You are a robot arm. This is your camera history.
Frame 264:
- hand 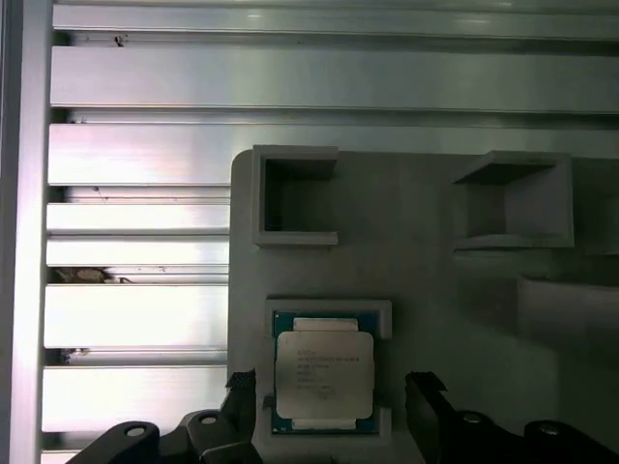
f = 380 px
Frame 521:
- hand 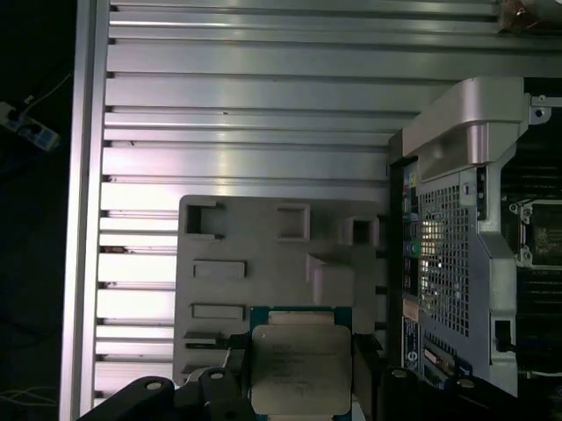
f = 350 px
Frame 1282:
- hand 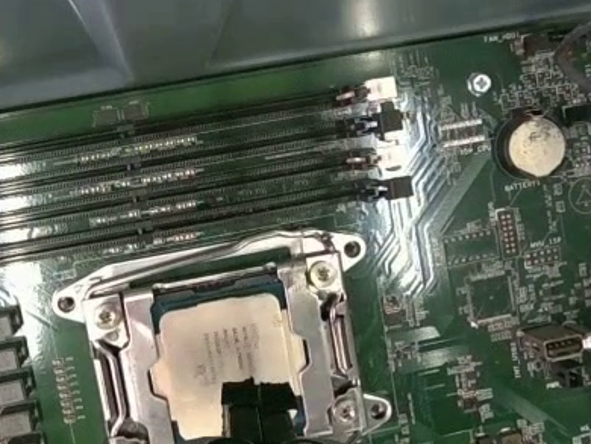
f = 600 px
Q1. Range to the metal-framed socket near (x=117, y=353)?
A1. 19.0cm

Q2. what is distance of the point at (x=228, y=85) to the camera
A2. 19.0cm

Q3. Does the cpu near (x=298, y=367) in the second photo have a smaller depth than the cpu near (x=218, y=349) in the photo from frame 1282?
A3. yes

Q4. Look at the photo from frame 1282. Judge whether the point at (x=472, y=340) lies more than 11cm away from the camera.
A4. yes

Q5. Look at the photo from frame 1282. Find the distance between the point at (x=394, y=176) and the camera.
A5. 19.2cm

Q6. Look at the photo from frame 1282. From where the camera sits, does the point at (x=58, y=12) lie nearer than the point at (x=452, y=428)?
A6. yes

